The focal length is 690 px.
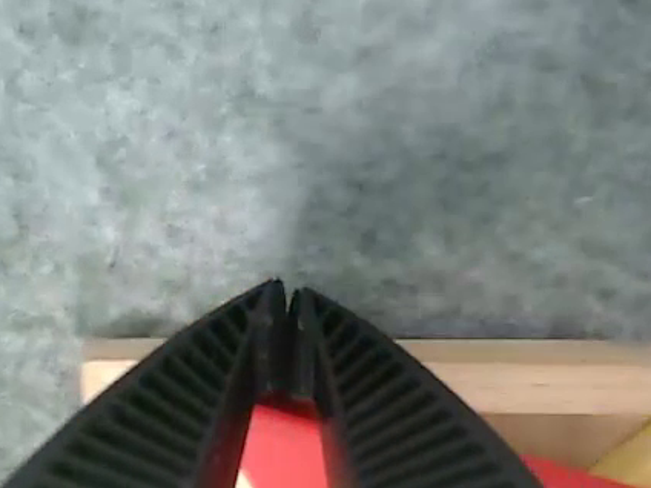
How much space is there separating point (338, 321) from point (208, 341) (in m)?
0.023

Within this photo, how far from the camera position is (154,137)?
120mm

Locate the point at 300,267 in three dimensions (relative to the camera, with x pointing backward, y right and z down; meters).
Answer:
(-0.126, -0.005, 0.004)

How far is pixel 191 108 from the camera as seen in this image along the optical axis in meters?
0.118

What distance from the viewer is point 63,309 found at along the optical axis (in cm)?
13.1

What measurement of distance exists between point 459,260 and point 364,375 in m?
0.030

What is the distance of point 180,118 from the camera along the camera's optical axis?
118 millimetres

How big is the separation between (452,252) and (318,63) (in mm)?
41

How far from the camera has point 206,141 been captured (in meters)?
0.119

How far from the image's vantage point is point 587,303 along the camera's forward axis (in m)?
0.126

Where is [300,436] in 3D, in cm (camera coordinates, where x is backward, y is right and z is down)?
(-12.2, -0.4, 3.3)

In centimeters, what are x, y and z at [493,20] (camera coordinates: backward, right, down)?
(-11.1, 2.7, -3.6)

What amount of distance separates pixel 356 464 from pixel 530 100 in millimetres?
65

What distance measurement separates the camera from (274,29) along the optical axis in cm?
11.3

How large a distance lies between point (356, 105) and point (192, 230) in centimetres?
3.7

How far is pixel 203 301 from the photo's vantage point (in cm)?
12.9

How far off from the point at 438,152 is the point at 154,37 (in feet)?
0.170

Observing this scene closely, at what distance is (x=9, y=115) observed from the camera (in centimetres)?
12.0
